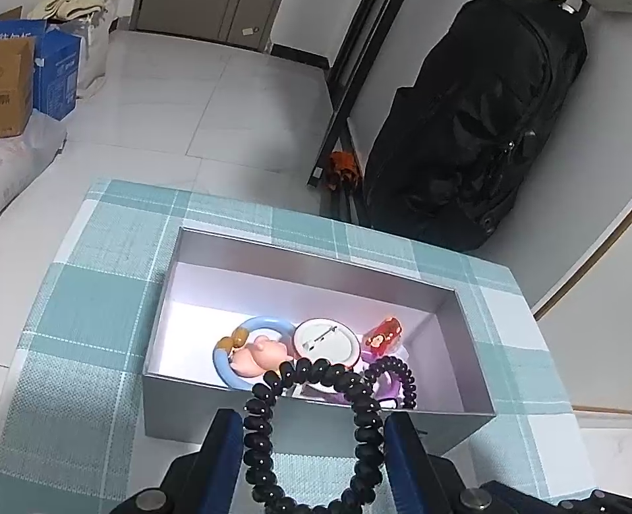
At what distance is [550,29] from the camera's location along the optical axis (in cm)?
40.8

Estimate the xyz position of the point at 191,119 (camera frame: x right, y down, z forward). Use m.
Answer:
(-0.436, -0.504, 1.353)

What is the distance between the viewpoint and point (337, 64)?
2.160m

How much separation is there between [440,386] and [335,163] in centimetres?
105.5

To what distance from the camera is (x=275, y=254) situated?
23.6cm

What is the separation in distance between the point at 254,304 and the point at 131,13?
8.293 ft

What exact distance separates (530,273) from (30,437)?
0.580 meters

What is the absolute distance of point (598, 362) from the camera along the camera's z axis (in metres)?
0.628

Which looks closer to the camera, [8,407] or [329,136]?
[8,407]

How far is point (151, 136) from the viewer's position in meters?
1.201

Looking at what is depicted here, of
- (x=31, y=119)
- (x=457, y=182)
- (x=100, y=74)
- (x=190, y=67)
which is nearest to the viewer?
(x=457, y=182)

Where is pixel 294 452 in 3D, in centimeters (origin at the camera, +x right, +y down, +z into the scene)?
(-1.1, 10.6, 20.3)

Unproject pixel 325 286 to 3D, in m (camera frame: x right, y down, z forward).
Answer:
(0.006, 0.018, 0.255)

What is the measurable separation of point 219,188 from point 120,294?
0.892m

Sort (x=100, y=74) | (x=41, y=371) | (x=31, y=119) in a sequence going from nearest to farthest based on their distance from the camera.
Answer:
(x=41, y=371) → (x=31, y=119) → (x=100, y=74)

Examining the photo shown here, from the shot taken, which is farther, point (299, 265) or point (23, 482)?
point (299, 265)

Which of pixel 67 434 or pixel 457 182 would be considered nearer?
pixel 67 434

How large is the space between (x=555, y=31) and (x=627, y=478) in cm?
121.7

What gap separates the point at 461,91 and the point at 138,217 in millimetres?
427

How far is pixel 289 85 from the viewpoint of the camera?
1.934 meters

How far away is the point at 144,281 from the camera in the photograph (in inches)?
10.18

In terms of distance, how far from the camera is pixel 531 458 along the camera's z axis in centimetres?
25.4

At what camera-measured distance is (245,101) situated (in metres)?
1.608
